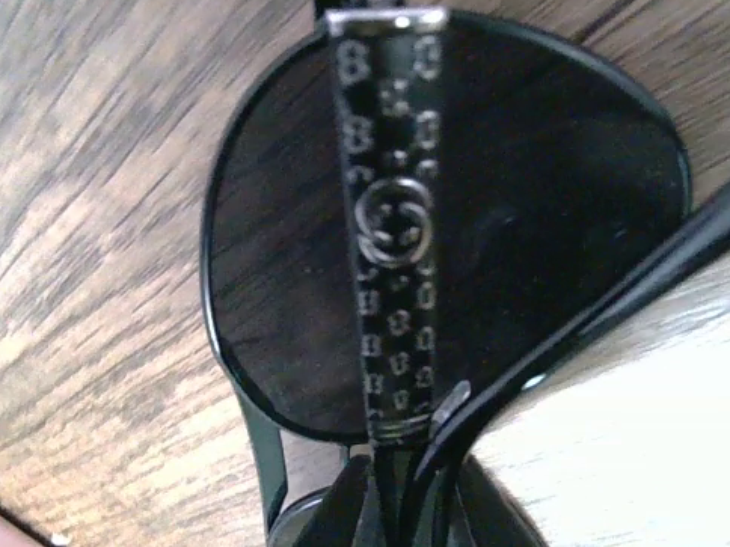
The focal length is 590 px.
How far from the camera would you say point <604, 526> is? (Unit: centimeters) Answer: 10.3 centimeters
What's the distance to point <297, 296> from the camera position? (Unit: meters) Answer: 0.092 meters
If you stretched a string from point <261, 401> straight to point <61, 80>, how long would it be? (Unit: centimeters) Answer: 6.0 centimeters
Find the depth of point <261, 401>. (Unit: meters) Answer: 0.106 meters
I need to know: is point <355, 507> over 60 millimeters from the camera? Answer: Yes
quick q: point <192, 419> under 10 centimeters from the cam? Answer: No
